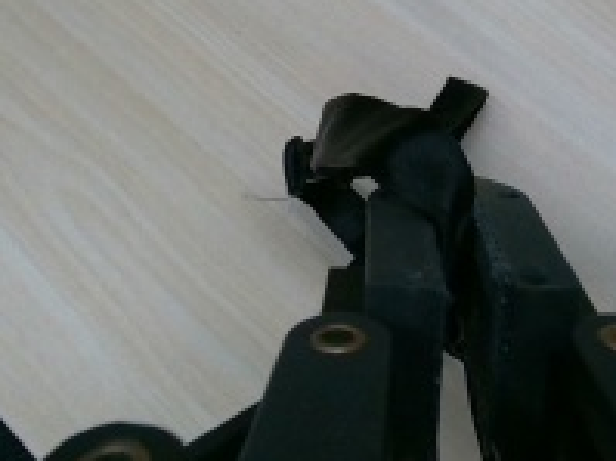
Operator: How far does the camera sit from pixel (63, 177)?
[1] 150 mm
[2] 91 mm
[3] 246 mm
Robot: 3
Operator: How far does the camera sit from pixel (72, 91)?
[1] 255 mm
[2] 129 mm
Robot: 1
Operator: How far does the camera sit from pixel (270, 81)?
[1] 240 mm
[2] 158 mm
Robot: 1
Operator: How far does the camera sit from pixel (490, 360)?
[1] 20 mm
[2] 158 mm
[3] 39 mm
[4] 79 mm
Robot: 4
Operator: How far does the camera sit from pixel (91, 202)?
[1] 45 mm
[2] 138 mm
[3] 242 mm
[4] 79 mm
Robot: 3
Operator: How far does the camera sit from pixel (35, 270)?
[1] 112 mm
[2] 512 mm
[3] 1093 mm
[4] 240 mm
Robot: 4
